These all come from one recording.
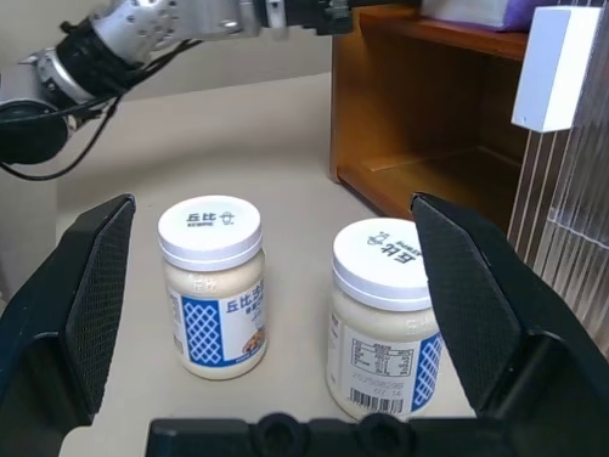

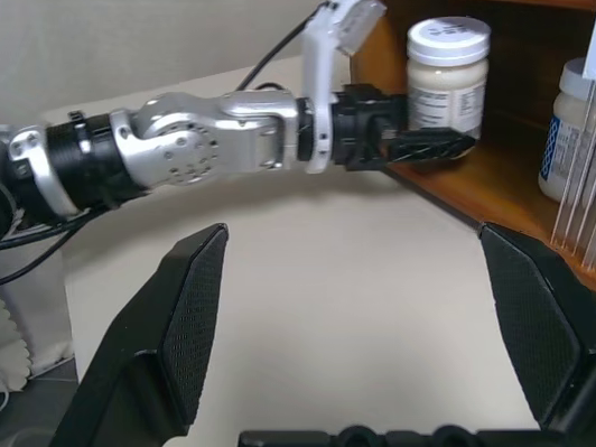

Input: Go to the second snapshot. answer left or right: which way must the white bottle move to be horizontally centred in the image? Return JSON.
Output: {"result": "left"}
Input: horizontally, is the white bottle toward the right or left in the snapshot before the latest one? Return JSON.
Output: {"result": "left"}
